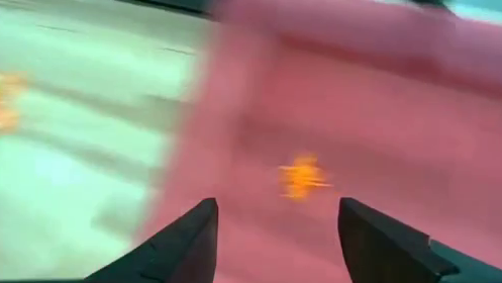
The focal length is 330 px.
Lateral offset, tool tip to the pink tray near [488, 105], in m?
Roughly 0.134 metres right for the pink tray near [488, 105].
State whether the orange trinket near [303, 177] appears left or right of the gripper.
Right for the orange trinket near [303, 177].
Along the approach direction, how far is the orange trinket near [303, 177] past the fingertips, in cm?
That'd be 10.7 centimetres.
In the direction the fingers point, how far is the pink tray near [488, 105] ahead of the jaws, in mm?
Around 101 millimetres forward.
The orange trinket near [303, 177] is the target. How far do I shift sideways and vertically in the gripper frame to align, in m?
In the gripper's frame, pointing the fingers straight at the orange trinket near [303, 177] calls for a shift of 0.024 metres right and 0.036 metres down.
